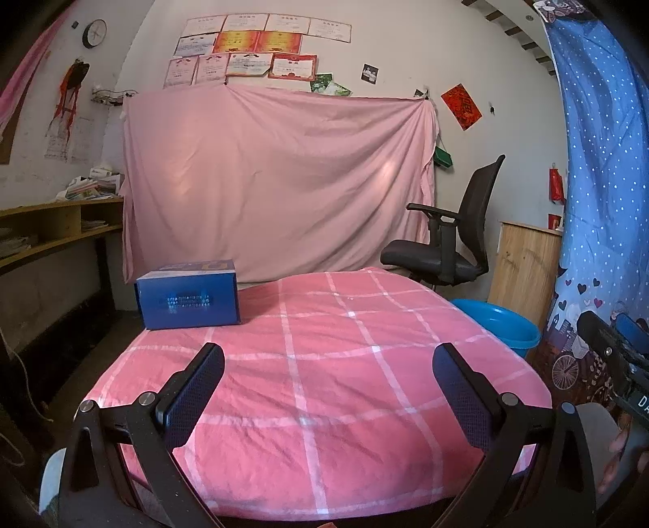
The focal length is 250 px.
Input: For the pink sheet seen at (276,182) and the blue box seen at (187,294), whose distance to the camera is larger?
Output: the pink sheet
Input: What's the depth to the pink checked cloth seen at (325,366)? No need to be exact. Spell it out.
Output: ten inches
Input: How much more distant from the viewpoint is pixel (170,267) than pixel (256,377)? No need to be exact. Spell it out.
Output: five inches
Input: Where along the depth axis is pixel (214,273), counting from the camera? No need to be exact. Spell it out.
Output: twelve inches
